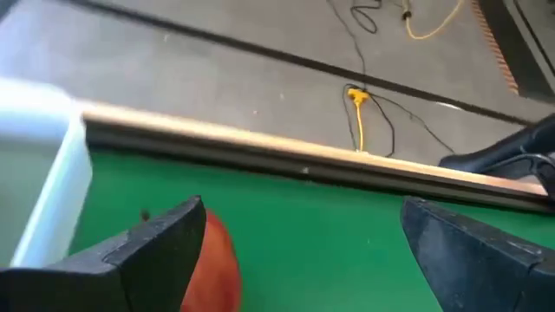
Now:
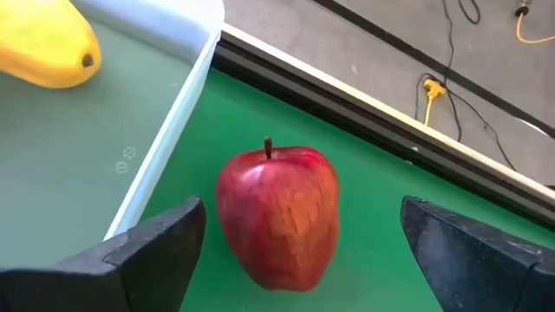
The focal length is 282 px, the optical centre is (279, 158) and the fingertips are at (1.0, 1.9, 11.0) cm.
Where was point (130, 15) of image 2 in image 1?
out of view
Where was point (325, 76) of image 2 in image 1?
[208, 131]
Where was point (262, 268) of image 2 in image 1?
out of view
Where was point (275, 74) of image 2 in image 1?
[156, 141]
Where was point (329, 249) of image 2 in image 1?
[233, 292]
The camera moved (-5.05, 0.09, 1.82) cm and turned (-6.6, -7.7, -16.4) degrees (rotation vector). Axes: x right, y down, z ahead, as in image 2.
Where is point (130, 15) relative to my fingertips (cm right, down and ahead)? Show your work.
Match in image 1: out of view, so can't triangulate
Estimated depth ≈ 18.2 cm
Right of the camera ≈ -9.8 cm
Down from the camera ≈ -9.4 cm
Offset = (right, down, depth) − fingertips = (-9.8, -9.4, 18.2) − (1.0, 1.9, 11.0) = (-10.8, -11.3, 7.2) cm
Between the fingers? no
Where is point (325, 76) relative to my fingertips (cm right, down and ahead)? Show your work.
Match in image 1: (208, 131)
Lens distortion: small
With the camera's turn undone = (208, 131) rotated by (6.6, 7.7, 16.4) degrees = (261, 85)
Disparity in x = 261 − 325 = -64 px
Pixels from centre = 261 − 279 = -18 px
Depth = (focal length × move right − pixels from centre × move ahead) ÷ disparity = (282 × (-5.05) − (-18) × 1.82) ÷ (-64) = (-1424.1 − (-32.76)) ÷ (-64) = -1391.34 ÷ (-64) = 21.7 cm
Right of the camera = (x − centre x) × depth ÷ focal length = (325 − 279) × 21.7 ÷ 282 = 3.5 cm
Down from the camera = (y − centre y) × depth ÷ focal length = (76 − 158) × 21.7 ÷ 282 = -6.3 cm
Offset = (right, down, depth) − fingertips = (3.5, -6.3, 21.7) − (1.0, 1.9, 11.0) = (2.5, -8.2, 10.7) cm
Between the fingers? no
